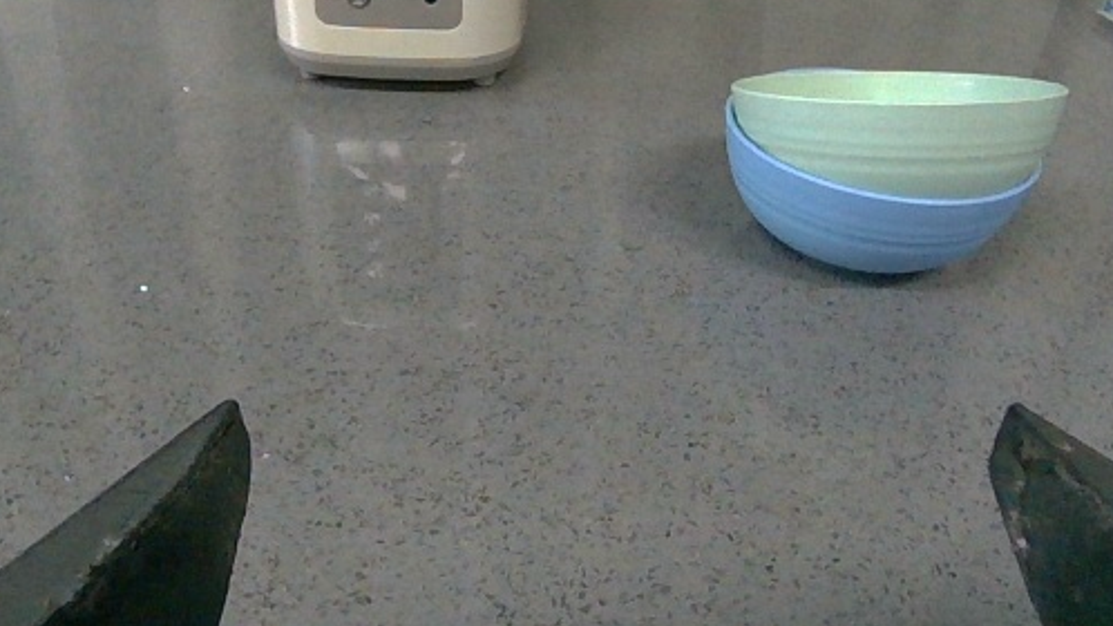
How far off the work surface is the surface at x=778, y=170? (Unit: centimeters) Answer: Roughly 5.3 cm.
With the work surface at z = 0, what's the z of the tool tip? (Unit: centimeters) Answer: Roughly 14.7 cm.
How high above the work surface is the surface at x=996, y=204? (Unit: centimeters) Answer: Roughly 5.0 cm.
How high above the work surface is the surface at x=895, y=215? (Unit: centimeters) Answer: Roughly 4.7 cm.
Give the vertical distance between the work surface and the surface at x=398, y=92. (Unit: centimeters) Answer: Roughly 0.0 cm.
